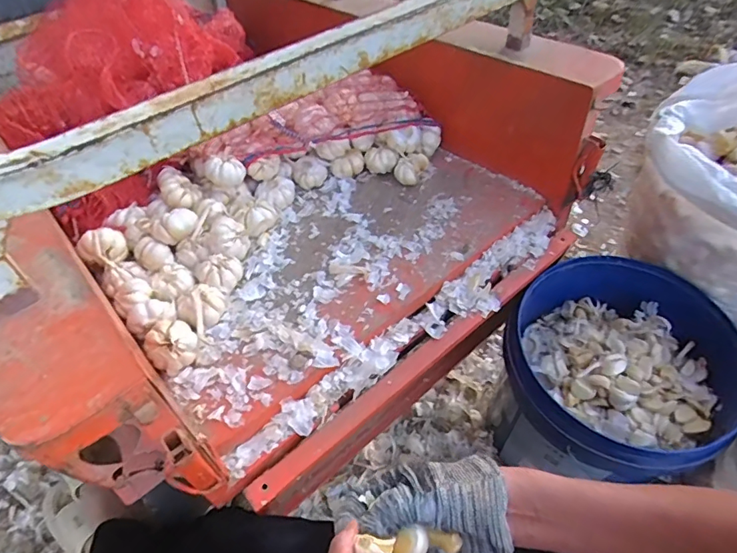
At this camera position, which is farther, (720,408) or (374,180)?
(374,180)

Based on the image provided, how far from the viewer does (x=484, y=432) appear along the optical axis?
87.8 centimetres

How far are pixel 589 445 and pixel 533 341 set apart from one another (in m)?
0.210

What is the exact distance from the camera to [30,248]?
466 millimetres

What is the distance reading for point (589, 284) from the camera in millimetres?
771

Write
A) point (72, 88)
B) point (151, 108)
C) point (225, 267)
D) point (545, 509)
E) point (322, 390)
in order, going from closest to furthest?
point (151, 108) → point (545, 509) → point (322, 390) → point (225, 267) → point (72, 88)

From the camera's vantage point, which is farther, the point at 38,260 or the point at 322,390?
the point at 322,390

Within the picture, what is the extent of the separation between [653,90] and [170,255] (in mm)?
2007

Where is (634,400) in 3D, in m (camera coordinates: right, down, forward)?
(0.362, 0.169, 0.642)

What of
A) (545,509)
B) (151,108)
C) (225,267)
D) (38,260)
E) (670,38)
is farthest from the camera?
(670,38)

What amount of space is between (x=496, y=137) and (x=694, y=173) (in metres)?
0.298

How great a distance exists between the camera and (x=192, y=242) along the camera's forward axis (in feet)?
2.246

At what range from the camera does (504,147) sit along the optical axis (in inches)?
31.32

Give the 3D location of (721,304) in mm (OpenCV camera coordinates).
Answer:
(508, 41, 678)

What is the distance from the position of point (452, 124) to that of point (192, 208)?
47.1 cm

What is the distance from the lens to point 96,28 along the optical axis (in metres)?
0.855

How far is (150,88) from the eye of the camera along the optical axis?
83.3cm

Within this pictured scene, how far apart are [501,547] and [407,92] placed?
27.80 inches

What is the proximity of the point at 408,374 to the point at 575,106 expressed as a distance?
422 millimetres

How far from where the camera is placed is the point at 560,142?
702 mm

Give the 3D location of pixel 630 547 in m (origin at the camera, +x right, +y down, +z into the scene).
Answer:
(0.194, 0.200, 0.348)

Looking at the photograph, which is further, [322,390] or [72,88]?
[72,88]

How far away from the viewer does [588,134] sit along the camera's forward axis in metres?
0.650
